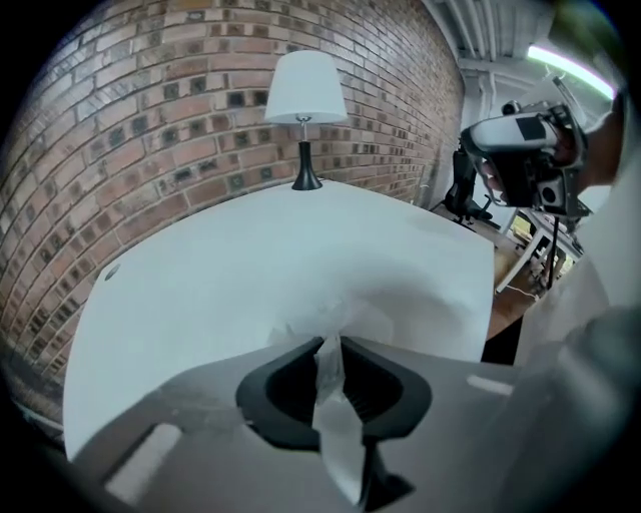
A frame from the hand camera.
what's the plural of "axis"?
Axes
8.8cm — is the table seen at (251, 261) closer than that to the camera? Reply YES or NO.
NO
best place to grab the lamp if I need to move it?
By its dark base, not the shade
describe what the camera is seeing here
A fisheye view of a white table against a brick wall with a lamp on it, a black gripper at the bottom holding something thin and whitish, and a hand-held device on the right.
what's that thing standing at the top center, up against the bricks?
A table lamp
